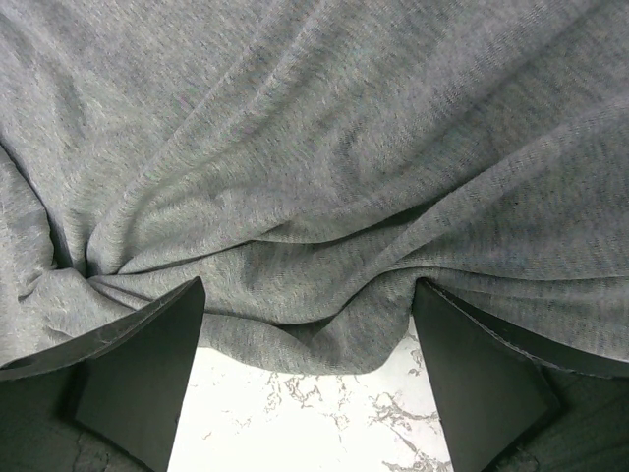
Relative to the camera, is the spot at (x=170, y=318) nearer than the spot at (x=153, y=38)?
[1] No [2] Yes
Answer:
[2] Yes
Relative to the camera, is the spot at (x=547, y=370) nearer than the spot at (x=310, y=177)?
[1] Yes [2] No
Answer:
[1] Yes
Relative to the camera, is the spot at (x=142, y=100) nearer than the spot at (x=323, y=247)?
[1] No [2] Yes
Answer:
[1] No
How far from the camera would you say the spot at (x=490, y=410) is?
[1] 5.7 centimetres [2] 8.7 centimetres
Answer:
[2] 8.7 centimetres
Checking: how far is the spot at (x=323, y=247) from the spot at (x=153, y=38)?
[1] 8.1 centimetres [2] 13.0 centimetres [3] 5.1 centimetres [4] 20.9 centimetres
Answer:
[2] 13.0 centimetres
What's the as-the-crow-flies distance from the spot at (x=547, y=370) to the spot at (x=170, y=318)?
[1] 9.7 centimetres [2] 6.2 centimetres [3] 15.0 centimetres [4] 4.0 centimetres
Answer:
[1] 9.7 centimetres
I need the actual distance from the spot at (x=310, y=177) to the spot at (x=142, y=100), not the on-screen one.
[1] 47.8 centimetres [2] 22.4 centimetres [3] 10.5 centimetres
Answer:
[3] 10.5 centimetres
